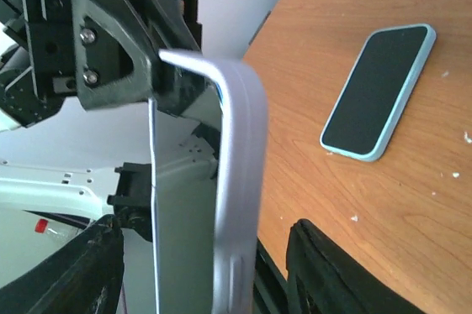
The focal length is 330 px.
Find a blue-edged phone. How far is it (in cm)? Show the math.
Location: (390, 61)
Endpoints: (346, 155), (407, 25)
Apparent size = sqrt((407 - 346)^2 + (155 - 25)^2) = 144 px
Physical size ≈ 15.2 cm
Depth = focal length * physical size / apparent size = 330 * 15.2 / 144 = 34.8 cm
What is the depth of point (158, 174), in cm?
13.5
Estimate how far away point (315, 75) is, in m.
0.451
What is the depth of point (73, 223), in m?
0.763
